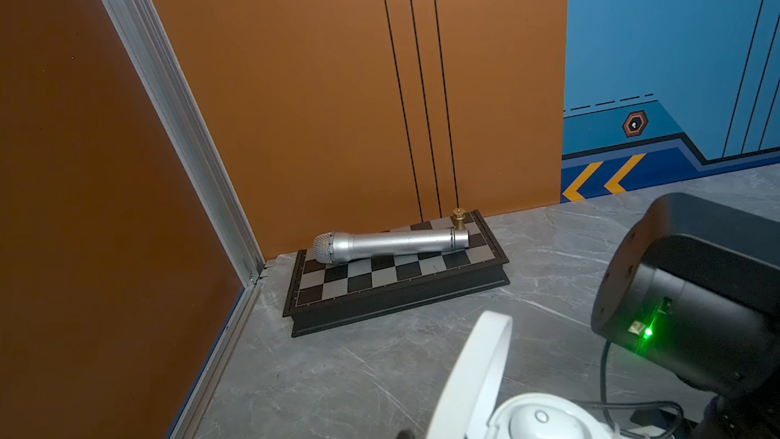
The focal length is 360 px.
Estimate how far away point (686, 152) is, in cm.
70.3
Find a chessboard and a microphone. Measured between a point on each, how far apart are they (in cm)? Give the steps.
Chessboard: pixel (341, 294), depth ≈ 50.3 cm
Microphone: pixel (338, 247), depth ≈ 53.5 cm
Offset in the image plane ≈ 6.3 cm
Depth offset = 53.5 − 50.3 = 3.2 cm
Straight-line distance = √(offset in the image plane² + depth offset²) = √(6.3² + 3.2²) = 7.1 cm
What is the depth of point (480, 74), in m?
0.60
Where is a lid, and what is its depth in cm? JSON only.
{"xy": [464, 409], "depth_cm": 8.2}
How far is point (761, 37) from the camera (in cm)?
61.5
